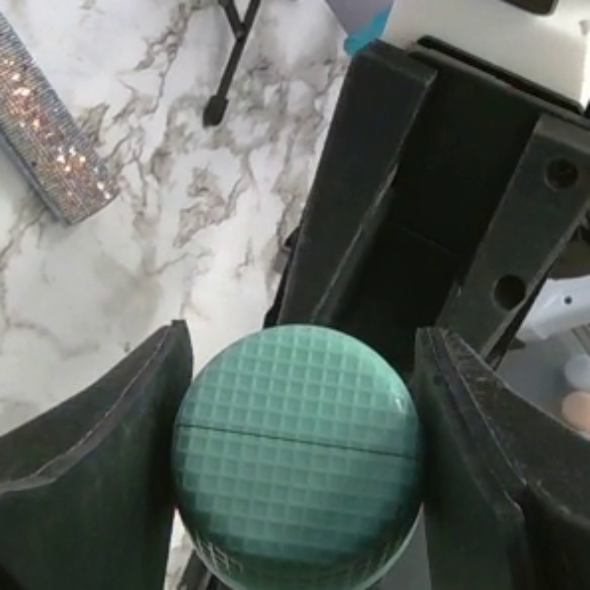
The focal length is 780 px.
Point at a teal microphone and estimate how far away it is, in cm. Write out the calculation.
Location: (296, 447)
Edges: (173, 466), (422, 466)
Size in pixels = 422 − 173 = 249 px
Physical size ≈ 3.6 cm
Distance from the camera = focal length × physical size / size in pixels = 780 × 3.6 / 249 = 11.3 cm
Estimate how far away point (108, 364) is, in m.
0.451
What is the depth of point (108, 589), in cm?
8.8
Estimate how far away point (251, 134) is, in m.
0.603
